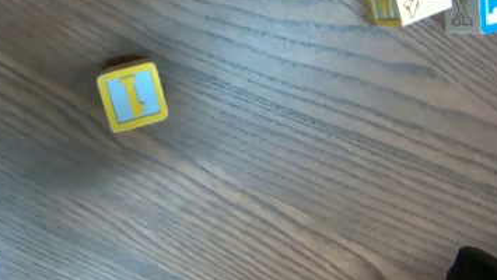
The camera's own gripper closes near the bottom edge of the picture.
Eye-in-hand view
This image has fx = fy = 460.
forward gap from the gripper tips along the gripper's axis to the loose yellow cube at (132,95) = 5.3 in
sideways offset of the loose yellow cube at (132,95) from fingertips = 1.4 in left
